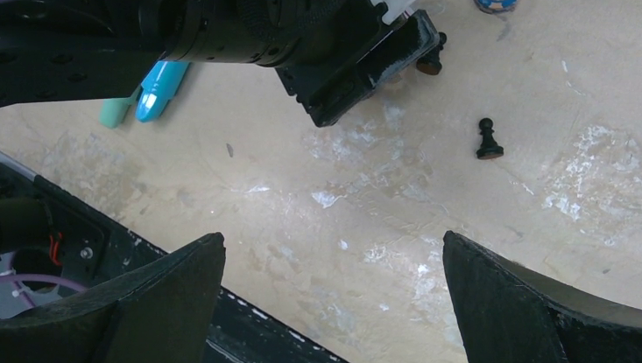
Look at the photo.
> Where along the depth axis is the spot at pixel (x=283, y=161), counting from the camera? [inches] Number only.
14.8
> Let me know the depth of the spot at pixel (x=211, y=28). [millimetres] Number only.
158
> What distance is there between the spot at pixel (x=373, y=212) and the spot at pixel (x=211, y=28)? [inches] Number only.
9.2
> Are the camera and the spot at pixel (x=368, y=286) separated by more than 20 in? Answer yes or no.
No
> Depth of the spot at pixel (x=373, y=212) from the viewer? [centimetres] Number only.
35.0
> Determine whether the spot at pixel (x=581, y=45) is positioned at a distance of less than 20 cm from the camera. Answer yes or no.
No
